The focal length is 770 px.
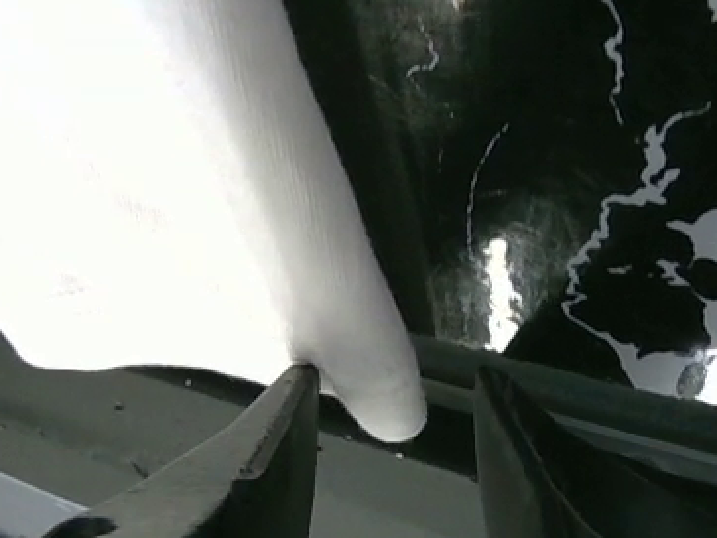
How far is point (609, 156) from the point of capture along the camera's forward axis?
9.0 cm

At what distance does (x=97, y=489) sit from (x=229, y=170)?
0.213m

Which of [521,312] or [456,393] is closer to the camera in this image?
[521,312]

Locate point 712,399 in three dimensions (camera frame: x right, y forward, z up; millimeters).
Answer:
(53, 111, -19)

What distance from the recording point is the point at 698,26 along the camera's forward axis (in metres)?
0.074

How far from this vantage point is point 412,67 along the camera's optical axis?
0.309 feet

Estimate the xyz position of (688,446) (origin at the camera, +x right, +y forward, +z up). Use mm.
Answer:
(55, 125, -30)

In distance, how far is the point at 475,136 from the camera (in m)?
0.097

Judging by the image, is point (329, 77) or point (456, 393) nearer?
point (329, 77)

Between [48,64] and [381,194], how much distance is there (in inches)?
2.09

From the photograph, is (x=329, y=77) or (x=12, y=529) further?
(x=12, y=529)

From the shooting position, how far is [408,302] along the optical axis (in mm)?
128

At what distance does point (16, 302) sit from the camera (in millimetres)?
172

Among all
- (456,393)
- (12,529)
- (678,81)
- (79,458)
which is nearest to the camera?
(678,81)

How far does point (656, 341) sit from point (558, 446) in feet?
0.073

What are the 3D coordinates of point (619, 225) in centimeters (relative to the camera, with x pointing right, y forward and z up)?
(3.3, 9.6, 0.6)

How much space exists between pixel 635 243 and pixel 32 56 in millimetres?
91

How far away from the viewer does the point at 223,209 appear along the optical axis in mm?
120

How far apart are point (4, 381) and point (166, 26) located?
18.3 centimetres

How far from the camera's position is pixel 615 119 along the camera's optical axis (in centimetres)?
8.6

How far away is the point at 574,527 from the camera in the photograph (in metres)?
0.074

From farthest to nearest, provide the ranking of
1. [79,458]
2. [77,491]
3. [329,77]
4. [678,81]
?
[77,491]
[79,458]
[329,77]
[678,81]

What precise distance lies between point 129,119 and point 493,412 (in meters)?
0.071
